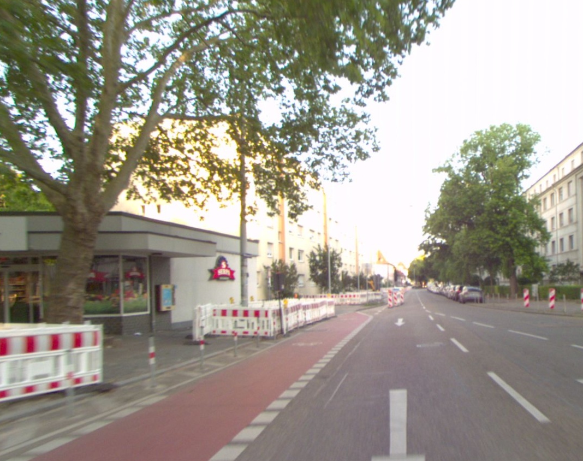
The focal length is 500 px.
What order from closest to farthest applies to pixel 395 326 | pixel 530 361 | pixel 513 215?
pixel 530 361 < pixel 395 326 < pixel 513 215

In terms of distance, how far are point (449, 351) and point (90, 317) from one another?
496 inches

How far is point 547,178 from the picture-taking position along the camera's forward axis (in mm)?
62608

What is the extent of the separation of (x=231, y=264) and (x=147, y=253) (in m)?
9.14

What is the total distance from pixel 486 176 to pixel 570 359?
132 ft

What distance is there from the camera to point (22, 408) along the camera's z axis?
792cm

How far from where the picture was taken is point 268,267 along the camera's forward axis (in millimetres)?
44442

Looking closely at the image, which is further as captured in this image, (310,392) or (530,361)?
(530,361)

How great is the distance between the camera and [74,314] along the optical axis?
14363 millimetres

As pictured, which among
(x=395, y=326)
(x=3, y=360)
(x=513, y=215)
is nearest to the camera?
(x=3, y=360)

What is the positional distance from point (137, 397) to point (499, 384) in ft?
20.5

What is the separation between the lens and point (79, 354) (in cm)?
865

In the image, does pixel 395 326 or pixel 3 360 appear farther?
pixel 395 326

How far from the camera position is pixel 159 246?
1724 cm

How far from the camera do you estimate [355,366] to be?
1046 centimetres

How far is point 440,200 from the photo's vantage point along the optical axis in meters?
44.7

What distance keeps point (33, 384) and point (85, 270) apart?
209 inches

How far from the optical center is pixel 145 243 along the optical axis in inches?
659

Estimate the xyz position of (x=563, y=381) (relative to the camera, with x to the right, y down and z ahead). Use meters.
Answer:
(4.43, 2.44, 7.22)

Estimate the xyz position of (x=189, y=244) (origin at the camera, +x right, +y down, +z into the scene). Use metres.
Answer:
(-3.44, 0.60, 18.98)

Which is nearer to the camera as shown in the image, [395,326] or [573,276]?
[395,326]

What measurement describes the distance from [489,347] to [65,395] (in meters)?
9.13

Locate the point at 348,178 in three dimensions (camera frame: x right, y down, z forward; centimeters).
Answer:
(258, -214, 2113)
